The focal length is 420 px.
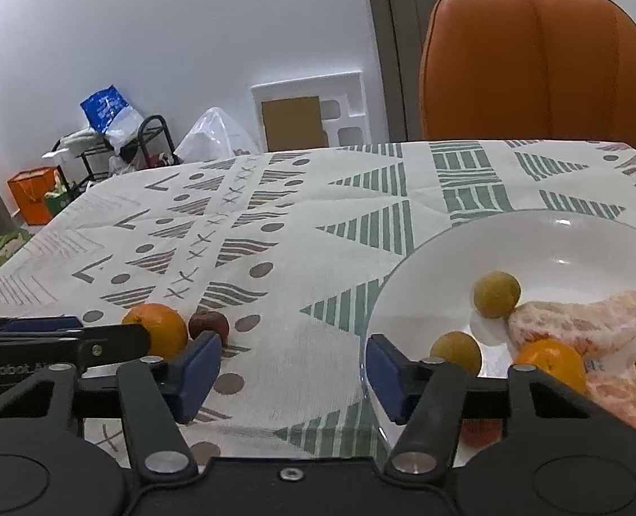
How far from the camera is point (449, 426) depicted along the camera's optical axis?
69 mm

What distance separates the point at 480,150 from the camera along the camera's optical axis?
40.6cm

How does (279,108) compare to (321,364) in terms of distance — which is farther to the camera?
(279,108)

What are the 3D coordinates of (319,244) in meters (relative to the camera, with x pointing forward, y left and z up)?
(0.313, -0.001, 0.010)

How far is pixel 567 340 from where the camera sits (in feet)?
0.595

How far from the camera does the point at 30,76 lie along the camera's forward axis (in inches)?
69.08

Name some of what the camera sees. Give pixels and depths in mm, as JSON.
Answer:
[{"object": "white plate", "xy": [585, 240], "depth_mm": 227}]

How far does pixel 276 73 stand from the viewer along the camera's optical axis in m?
1.598

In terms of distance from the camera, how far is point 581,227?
0.755ft

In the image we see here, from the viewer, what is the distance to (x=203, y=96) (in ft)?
5.625

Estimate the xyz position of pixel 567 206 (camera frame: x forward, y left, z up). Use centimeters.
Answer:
(30.3, -20.7, 4.0)

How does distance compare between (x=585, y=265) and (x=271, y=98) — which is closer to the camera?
(x=585, y=265)

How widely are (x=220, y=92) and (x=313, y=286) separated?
164.1 cm

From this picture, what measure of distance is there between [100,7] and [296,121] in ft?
3.570

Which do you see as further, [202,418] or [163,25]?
[163,25]

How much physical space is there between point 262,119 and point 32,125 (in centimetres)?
145.5

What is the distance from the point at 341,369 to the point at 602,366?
0.144 metres

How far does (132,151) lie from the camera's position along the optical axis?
1.800 meters
